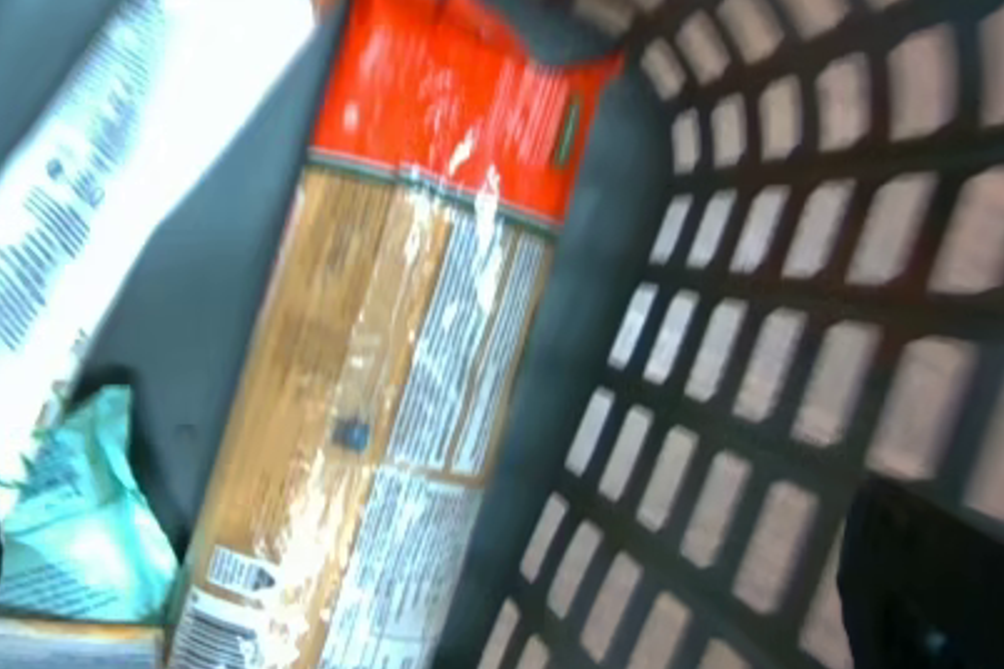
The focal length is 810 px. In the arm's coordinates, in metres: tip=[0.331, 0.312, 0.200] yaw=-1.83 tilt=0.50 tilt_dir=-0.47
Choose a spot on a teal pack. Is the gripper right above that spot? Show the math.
Teal pack: at (91, 560)
Where the gripper would land: (348, 364)
Gap right in the picture ≈ -0.077 m
Gap up in the picture ≈ -0.062 m
Picture right, in the arm's axes = (cos(yaw), sin(yaw)) = (cos(-1.83), sin(-1.83)) = (-0.256, -0.967)
Picture up, in the arm's axes = (-sin(yaw), cos(yaw)) = (0.967, -0.256)
Move = gap right * picture right + gap up * picture up = -0.077 * (-0.256, -0.967) + (-0.062) * (0.967, -0.256) = (-0.040, 0.090) m
New position = tip + move = (0.331, 0.312) + (-0.040, 0.090) = (0.291, 0.402) m
Length of the move = sqrt((-0.040)^2 + 0.090^2) = 0.098 m
Lined up (within 0.02 m)? 0.098 >= 0.02, so no
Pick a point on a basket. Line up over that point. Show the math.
Basket: at (872, 285)
Where the gripper would land: (348, 364)
Gap right in the picture ≈ 0.106 m
Gap up in the picture ≈ 0.027 m
Picture right, in the arm's axes = (cos(yaw), sin(yaw)) = (cos(-1.83), sin(-1.83)) = (-0.256, -0.967)
Picture up, in the arm's axes = (-sin(yaw), cos(yaw)) = (0.967, -0.256)
Move = gap right * picture right + gap up * picture up = 0.106 * (-0.256, -0.967) + 0.027 * (0.967, -0.256) = (-0.001, -0.109) m
New position = tip + move = (0.331, 0.312) + (-0.001, -0.109) = (0.330, 0.203) m
Length of the move = sqrt((-0.001)^2 + (-0.109)^2) = 0.109 m
Lined up to begin with (within 0.02 m)? 0.109 >= 0.02, so no
